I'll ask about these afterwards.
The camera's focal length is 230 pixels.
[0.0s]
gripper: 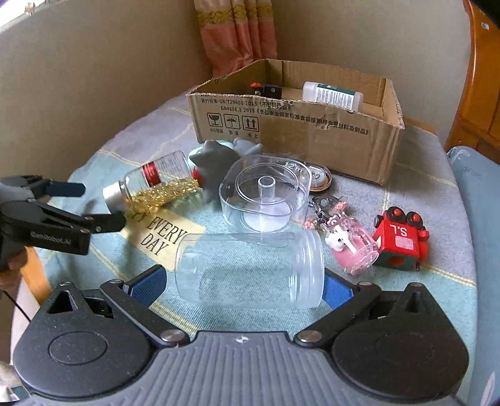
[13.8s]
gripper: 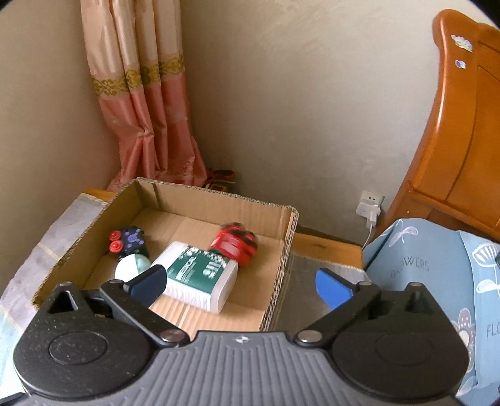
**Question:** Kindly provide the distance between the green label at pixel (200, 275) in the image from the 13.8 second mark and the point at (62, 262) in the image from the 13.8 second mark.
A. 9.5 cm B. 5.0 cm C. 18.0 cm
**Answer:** C

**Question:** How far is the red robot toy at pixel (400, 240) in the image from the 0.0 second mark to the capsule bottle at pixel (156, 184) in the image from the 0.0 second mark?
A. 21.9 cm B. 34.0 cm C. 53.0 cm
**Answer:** A

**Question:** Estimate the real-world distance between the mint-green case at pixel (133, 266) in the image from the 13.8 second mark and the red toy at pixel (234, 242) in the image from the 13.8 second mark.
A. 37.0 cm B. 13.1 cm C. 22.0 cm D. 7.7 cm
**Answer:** B

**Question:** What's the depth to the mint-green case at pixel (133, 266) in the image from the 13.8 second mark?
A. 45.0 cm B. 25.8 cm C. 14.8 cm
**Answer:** B

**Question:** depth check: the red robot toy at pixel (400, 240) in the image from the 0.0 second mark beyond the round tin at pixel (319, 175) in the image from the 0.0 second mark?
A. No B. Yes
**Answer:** A

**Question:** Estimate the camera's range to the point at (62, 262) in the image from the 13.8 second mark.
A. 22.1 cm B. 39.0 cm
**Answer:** A

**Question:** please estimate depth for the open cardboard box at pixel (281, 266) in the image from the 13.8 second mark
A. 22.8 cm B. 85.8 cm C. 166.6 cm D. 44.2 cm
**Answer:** A

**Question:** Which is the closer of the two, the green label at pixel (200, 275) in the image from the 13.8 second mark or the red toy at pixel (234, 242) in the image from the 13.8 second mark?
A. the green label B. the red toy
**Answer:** A

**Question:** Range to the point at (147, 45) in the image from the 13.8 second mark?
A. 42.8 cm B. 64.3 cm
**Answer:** A

